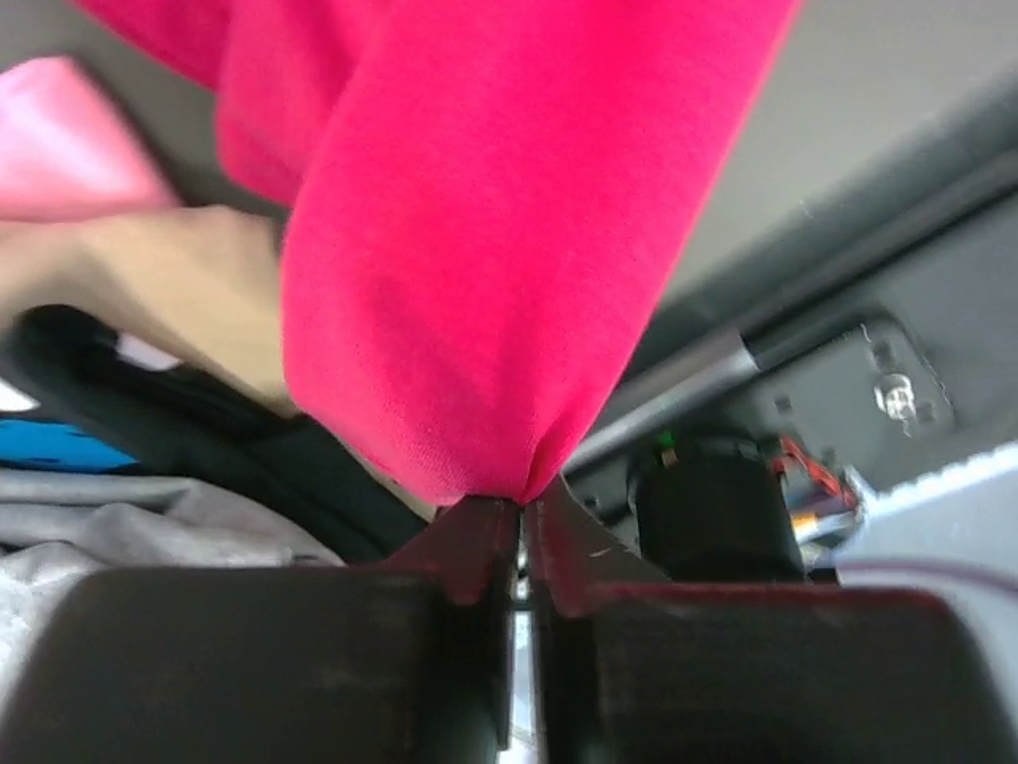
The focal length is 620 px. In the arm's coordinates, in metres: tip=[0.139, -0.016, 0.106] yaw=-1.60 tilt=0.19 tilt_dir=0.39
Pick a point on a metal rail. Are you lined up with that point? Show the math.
Metal rail: at (700, 379)
Where the gripper would land: (544, 263)
Offset right in the image ~ 0.066 m
Offset up in the image ~ -0.055 m
Image right, in the arm's axes = (cos(yaw), sin(yaw)) = (cos(-1.60), sin(-1.60)) = (-0.029, -1.000)
Image up, in the arm's axes = (-sin(yaw), cos(yaw)) = (1.000, -0.029)
Move = offset right * image right + offset up * image up = 0.066 * (-0.029, -1.000) + (-0.055) * (1.000, -0.029) = (-0.057, -0.064) m
Target = tip + move = (0.139, -0.016) + (-0.057, -0.064) = (0.082, -0.080) m
Distance to move = sqrt((-0.057)**2 + (-0.064)**2) = 0.086 m
Lined up (within 0.02 m)? 0.086 >= 0.02, so no
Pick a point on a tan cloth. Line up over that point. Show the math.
Tan cloth: at (151, 295)
Where the gripper would land: (544, 263)
Offset right in the image ~ -0.116 m
Offset up in the image ~ 0.014 m, after correcting for the viewing angle (in raw pixels, the point is below the landing spot)
Image right, in the arm's axes = (cos(yaw), sin(yaw)) = (cos(-1.60), sin(-1.60)) = (-0.029, -1.000)
Image up, in the arm's axes = (-sin(yaw), cos(yaw)) = (1.000, -0.029)
Move = offset right * image right + offset up * image up = -0.116 * (-0.029, -1.000) + 0.014 * (1.000, -0.029) = (0.017, 0.116) m
Target = tip + move = (0.139, -0.016) + (0.017, 0.116) = (0.156, 0.100) m
Distance to move = sqrt(0.017**2 + 0.116**2) = 0.117 m
Lined up already (within 0.02 m)? 0.117 >= 0.02, so no
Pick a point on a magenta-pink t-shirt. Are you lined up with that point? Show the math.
Magenta-pink t-shirt: at (477, 239)
Where the gripper would land: (544, 263)
Offset right in the image ~ -0.010 m
Offset up in the image ~ 0.052 m
Image right, in the arm's axes = (cos(yaw), sin(yaw)) = (cos(-1.60), sin(-1.60)) = (-0.029, -1.000)
Image up, in the arm's axes = (-sin(yaw), cos(yaw)) = (1.000, -0.029)
Move = offset right * image right + offset up * image up = -0.010 * (-0.029, -1.000) + 0.052 * (1.000, -0.029) = (0.052, 0.008) m
Target = tip + move = (0.139, -0.016) + (0.052, 0.008) = (0.191, -0.008) m
Distance to move = sqrt(0.052**2 + 0.008**2) = 0.053 m
Lined up (within 0.02 m)? 0.053 >= 0.02, so no
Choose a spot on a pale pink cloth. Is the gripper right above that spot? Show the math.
Pale pink cloth: at (64, 144)
Where the gripper would land: (544, 263)
Offset right in the image ~ -0.138 m
Offset up in the image ~ 0.052 m
Image right, in the arm's axes = (cos(yaw), sin(yaw)) = (cos(-1.60), sin(-1.60)) = (-0.029, -1.000)
Image up, in the arm's axes = (-sin(yaw), cos(yaw)) = (1.000, -0.029)
Move = offset right * image right + offset up * image up = -0.138 * (-0.029, -1.000) + 0.052 * (1.000, -0.029) = (0.056, 0.136) m
Target = tip + move = (0.139, -0.016) + (0.056, 0.136) = (0.195, 0.120) m
Distance to move = sqrt(0.056**2 + 0.136**2) = 0.147 m
Lined up (within 0.02 m)? 0.147 >= 0.02, so no
